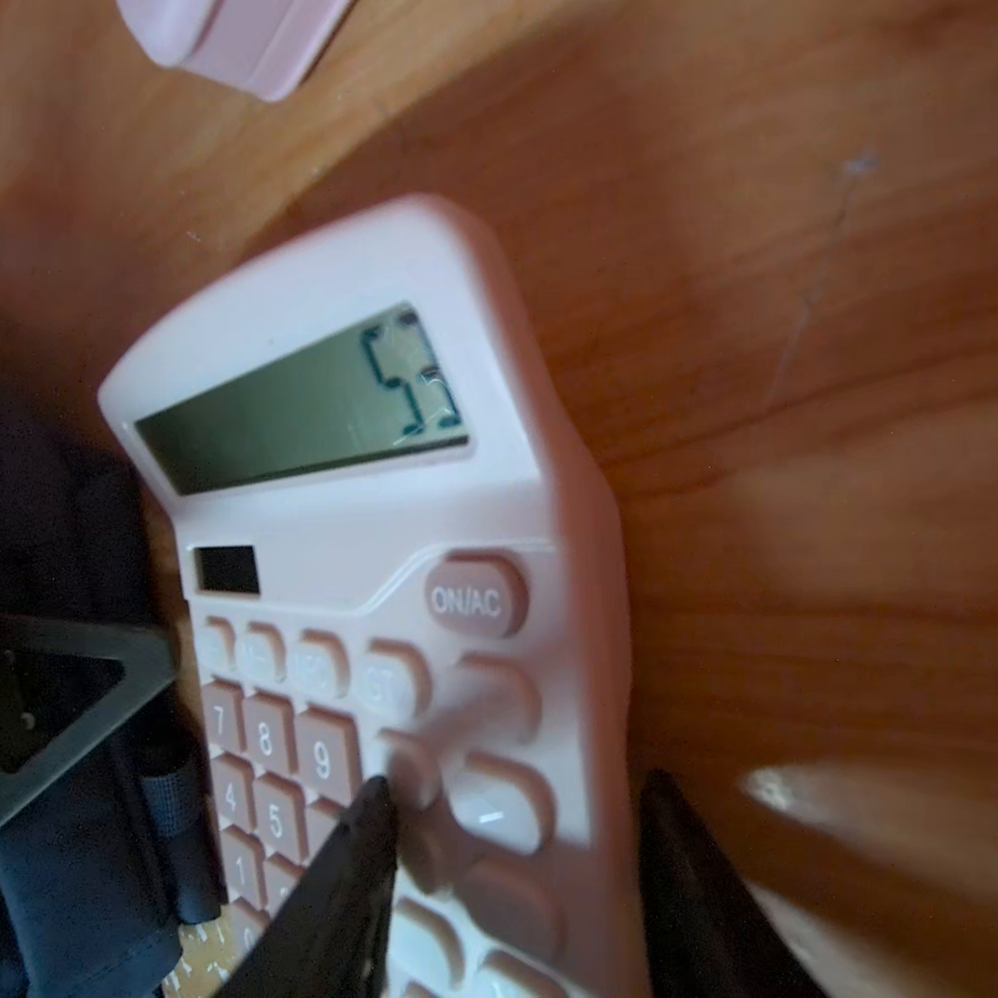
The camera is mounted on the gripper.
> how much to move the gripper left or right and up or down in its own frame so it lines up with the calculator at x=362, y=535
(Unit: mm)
The gripper should go 24 mm to the left and 39 mm up.
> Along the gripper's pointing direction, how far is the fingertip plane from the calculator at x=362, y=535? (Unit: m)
0.016 m along the approach axis.
